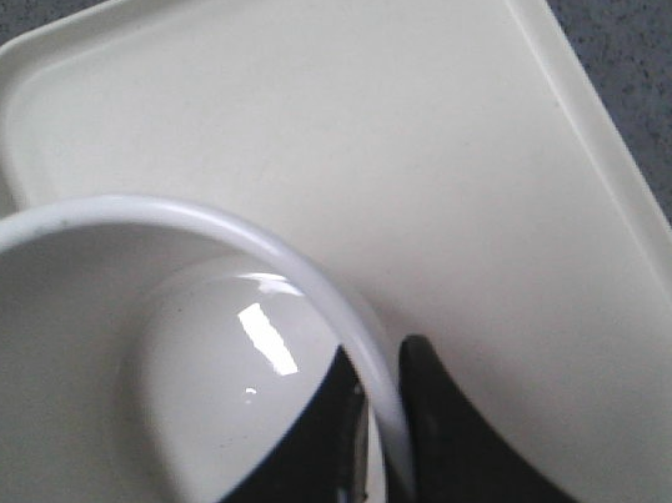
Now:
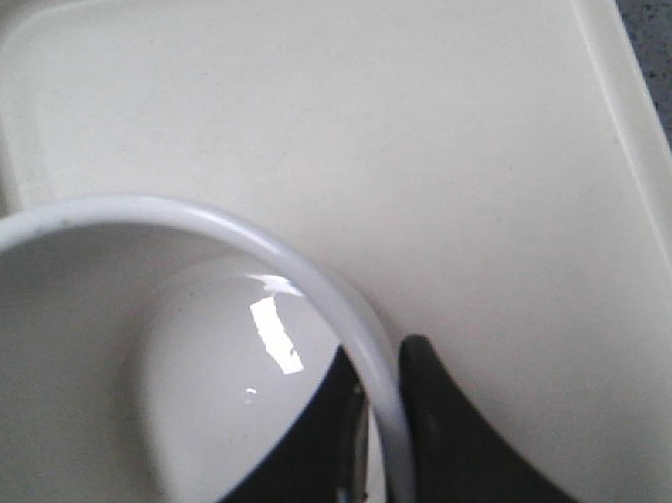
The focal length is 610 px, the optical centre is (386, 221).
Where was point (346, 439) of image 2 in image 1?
on the gripper
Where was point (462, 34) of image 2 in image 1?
[406, 31]
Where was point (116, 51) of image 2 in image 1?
[107, 95]
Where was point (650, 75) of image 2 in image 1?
[579, 41]
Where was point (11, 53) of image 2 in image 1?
[17, 111]
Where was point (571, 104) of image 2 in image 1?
[511, 77]
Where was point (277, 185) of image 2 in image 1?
[264, 189]
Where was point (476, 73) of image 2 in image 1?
[423, 63]
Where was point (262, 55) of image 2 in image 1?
[234, 78]
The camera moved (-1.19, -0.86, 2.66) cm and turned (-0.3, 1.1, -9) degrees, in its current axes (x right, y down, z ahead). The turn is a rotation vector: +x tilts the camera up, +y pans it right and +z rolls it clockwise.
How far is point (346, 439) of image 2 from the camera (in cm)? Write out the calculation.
Same point in image 1: it moves with the camera, so can't triangulate
Depth by eye ≈ 8.0 cm
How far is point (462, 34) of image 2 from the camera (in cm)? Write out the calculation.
Same point in image 1: (406, 31)
Lens distortion: small
Corrected for the turn = (406, 31) rotated by (0.3, -1.1, 9) degrees = (424, 32)
Shift in x = 424 - 462 = -38 px
Pixels from centre = 424 - 386 = 38 px
Depth = (focal length × move right - pixels from centre × move ahead) / shift = (610 × (-1.19) - 38 × 2.66) / (-38) = (-725.9 - 101.08) / (-38) = -826.98 / (-38) = 21.8 cm
